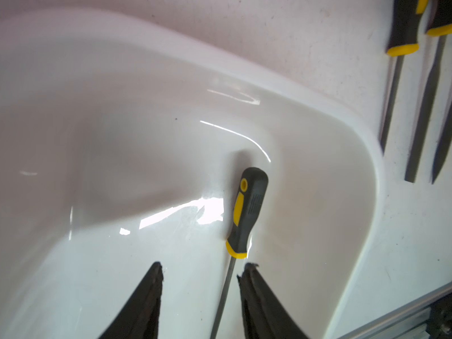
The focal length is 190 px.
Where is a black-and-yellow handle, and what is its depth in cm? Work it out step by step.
Location: (254, 181)
Edges: (233, 256), (257, 168)
Size in the image = √((257 − 233)² + (256 − 168)²) = 91 px
Actual size ≈ 6.2 cm
Depth = focal length × actual size / size in the image = 190 × 6.2 / 91 = 12.9 cm
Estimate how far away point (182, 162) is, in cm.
12.3
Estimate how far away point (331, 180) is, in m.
0.100
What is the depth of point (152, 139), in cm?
11.5
